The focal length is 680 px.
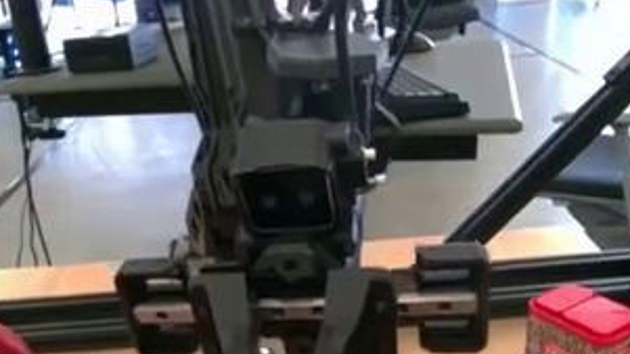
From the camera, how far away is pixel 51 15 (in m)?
1.053

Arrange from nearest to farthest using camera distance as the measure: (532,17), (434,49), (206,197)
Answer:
(206,197) → (434,49) → (532,17)

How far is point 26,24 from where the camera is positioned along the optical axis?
1.037 m

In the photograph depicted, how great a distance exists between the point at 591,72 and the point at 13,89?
3241 millimetres

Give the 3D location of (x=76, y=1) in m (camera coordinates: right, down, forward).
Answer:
(-0.356, -0.259, 1.028)

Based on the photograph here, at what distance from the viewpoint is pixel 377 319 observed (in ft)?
1.002

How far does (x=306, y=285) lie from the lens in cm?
32.8

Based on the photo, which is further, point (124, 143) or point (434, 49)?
point (124, 143)

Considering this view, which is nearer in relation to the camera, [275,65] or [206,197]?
[275,65]

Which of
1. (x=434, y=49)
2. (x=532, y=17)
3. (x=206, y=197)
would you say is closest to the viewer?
(x=206, y=197)

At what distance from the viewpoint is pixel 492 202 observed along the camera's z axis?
22.37 inches

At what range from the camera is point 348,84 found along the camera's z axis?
36.8 centimetres

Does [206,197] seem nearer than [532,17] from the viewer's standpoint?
Yes

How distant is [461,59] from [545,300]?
0.840 metres

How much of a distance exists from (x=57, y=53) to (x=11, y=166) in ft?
9.737

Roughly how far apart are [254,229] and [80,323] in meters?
0.328

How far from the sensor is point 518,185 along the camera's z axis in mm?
559

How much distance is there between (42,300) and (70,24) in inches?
21.86

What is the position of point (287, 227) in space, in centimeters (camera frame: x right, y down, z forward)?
(-1.4, 2.6, 33.8)

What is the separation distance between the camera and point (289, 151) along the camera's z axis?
316 mm

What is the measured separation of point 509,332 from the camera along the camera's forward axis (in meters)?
0.569

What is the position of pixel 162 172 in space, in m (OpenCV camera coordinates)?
(-0.749, -0.014, 3.304)

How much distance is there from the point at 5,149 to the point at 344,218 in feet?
13.716
